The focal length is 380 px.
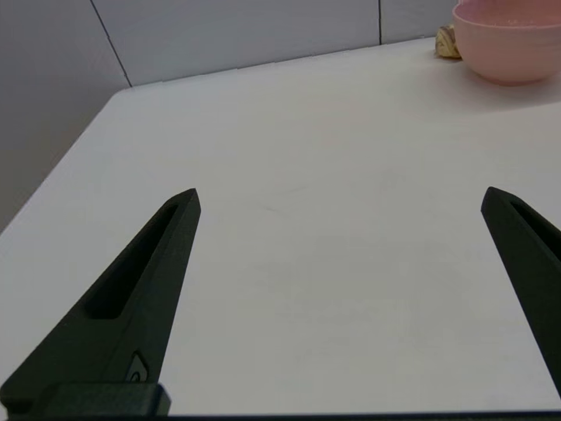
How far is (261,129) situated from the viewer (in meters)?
0.433

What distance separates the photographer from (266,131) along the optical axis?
0.425 m

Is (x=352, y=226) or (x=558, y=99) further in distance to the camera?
(x=558, y=99)

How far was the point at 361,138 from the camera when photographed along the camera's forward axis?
1.237 feet

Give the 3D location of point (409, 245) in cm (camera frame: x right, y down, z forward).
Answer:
(9.1, 2.5, 25.6)

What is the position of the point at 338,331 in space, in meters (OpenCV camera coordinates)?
(0.034, 0.071, 0.218)

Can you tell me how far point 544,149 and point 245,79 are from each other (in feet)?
1.332

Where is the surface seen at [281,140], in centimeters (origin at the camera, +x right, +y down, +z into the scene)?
(0.2, -7.4, 40.3)

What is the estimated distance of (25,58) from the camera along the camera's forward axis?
58.7cm

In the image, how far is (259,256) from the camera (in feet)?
0.912

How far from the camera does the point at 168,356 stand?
0.230 metres

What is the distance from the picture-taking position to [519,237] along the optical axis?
96mm

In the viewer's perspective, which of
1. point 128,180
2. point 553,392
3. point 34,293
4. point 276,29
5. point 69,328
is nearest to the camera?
point 69,328

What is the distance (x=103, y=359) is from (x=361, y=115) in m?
0.391

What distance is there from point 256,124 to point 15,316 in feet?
0.943

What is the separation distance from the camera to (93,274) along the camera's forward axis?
0.301m

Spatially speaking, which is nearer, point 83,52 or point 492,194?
point 492,194

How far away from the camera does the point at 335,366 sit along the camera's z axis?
20.2 cm

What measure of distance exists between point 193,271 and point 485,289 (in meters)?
0.199

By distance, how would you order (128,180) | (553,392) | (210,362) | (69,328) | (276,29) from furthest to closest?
1. (276,29)
2. (128,180)
3. (210,362)
4. (553,392)
5. (69,328)

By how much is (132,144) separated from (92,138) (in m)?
0.074

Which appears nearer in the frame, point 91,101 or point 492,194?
point 492,194

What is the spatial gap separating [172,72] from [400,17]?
36.0 centimetres
